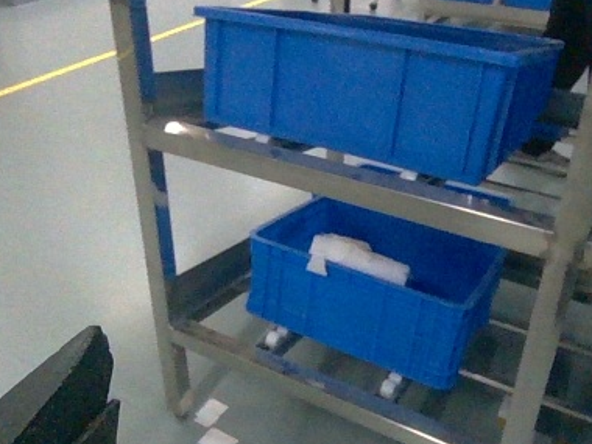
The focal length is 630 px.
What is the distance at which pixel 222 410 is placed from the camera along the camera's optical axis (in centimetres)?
138.2

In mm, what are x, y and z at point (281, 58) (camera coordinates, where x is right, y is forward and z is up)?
(-21, 893, 233)

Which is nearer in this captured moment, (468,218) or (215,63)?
(468,218)

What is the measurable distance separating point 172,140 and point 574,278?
1.965 ft

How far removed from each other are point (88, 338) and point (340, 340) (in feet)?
3.508

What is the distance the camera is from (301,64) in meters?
0.880

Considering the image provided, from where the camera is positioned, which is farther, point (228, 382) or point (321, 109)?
point (228, 382)

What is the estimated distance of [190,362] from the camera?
1511mm

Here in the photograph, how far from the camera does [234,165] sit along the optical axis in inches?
36.34

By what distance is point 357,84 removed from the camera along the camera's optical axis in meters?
0.845

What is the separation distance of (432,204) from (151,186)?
0.487 metres

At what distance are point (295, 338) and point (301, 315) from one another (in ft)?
0.243

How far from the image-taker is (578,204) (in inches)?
27.18

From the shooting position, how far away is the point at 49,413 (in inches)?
3.26

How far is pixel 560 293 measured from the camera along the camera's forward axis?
75.0 cm

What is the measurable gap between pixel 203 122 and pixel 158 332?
436mm

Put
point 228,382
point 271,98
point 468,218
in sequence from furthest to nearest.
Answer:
point 228,382 → point 271,98 → point 468,218

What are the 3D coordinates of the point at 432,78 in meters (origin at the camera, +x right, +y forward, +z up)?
(0.172, 0.792, 0.182)

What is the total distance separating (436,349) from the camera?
104.1 centimetres

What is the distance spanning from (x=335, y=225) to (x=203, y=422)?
512 millimetres

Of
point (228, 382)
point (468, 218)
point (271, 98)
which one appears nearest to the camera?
point (468, 218)

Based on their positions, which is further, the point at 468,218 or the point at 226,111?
the point at 226,111

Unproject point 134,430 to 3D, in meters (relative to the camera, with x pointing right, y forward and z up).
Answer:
(-0.336, 1.340, -0.436)
